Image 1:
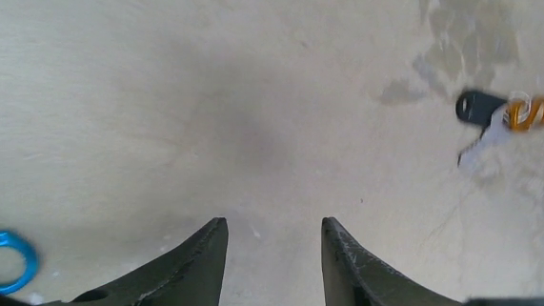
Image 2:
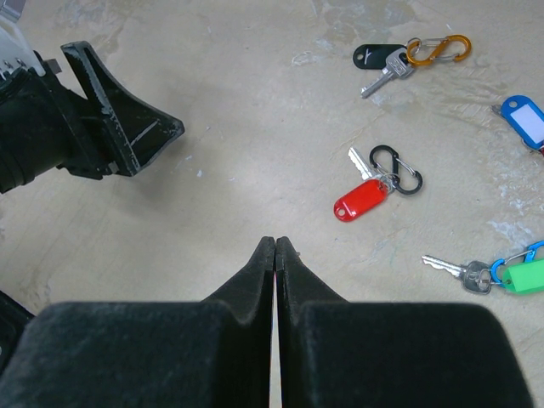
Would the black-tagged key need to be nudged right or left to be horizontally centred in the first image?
Left
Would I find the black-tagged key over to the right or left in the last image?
Right
